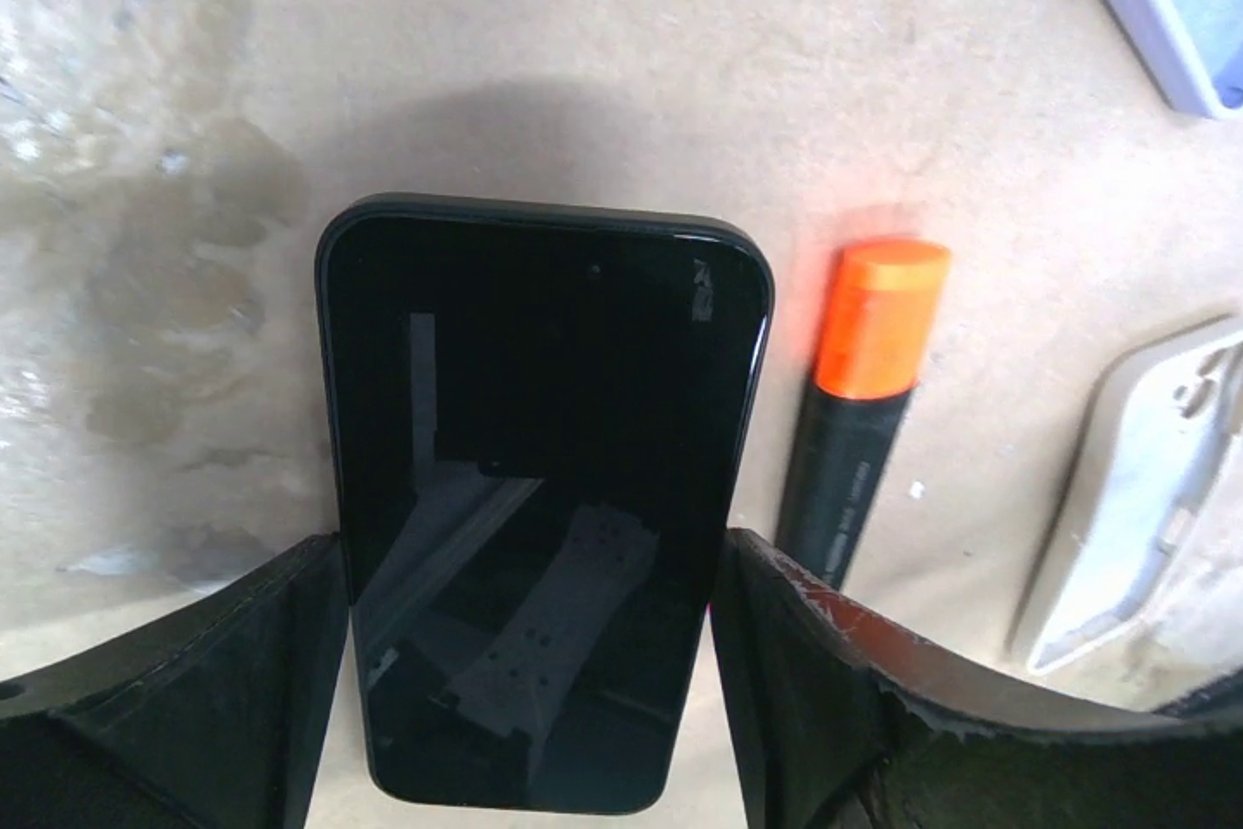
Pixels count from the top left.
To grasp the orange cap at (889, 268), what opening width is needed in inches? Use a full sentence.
The orange cap at (889, 268) is roughly 0.9 inches across.

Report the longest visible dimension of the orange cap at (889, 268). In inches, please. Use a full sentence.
The true length of the orange cap at (889, 268), not its pixel size, is 1.4 inches.

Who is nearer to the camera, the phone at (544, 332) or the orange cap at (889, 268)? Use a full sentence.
Between the phone at (544, 332) and the orange cap at (889, 268), the one that comes first in depth is the phone.

